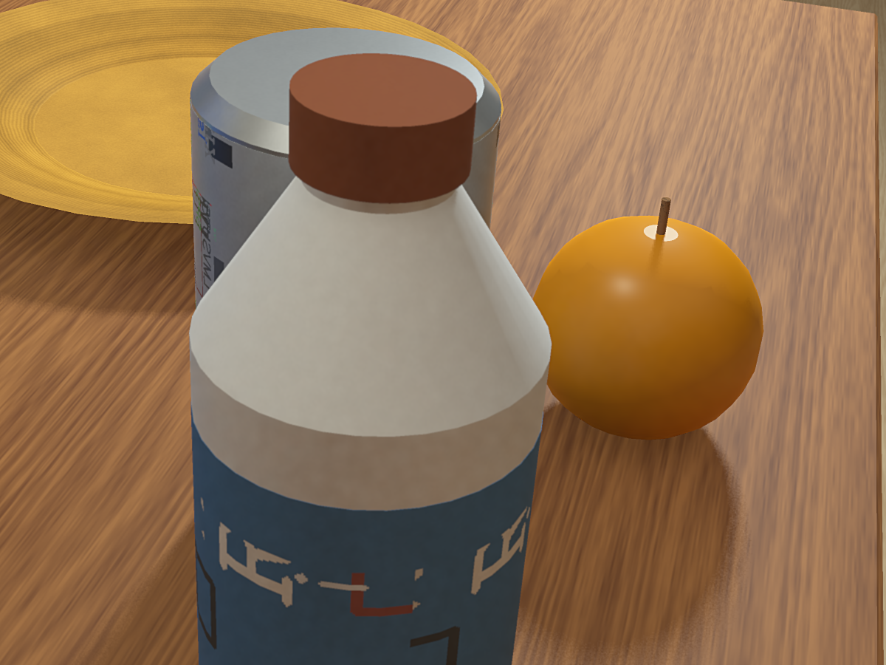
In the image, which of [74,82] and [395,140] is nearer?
[395,140]

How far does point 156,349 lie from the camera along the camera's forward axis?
434 millimetres

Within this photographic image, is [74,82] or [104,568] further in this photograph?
[74,82]

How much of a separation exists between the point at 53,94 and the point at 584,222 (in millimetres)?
221

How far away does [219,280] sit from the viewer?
25.0 centimetres

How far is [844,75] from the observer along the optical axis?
2.184ft

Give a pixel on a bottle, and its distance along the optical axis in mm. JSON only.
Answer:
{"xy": [367, 394], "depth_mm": 228}

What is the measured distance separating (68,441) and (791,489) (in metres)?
0.20

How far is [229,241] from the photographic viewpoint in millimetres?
299

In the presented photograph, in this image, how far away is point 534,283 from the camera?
0.48 meters

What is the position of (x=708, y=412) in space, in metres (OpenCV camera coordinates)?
(0.072, 0.022, 0.389)

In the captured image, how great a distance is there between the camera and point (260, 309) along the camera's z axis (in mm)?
234

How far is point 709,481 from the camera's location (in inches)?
15.61

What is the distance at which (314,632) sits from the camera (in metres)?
0.25

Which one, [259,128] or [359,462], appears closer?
[359,462]

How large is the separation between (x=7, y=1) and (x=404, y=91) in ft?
1.64

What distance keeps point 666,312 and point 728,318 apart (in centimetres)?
1.8

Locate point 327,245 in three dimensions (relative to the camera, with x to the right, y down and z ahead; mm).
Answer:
(-18, -14, 229)
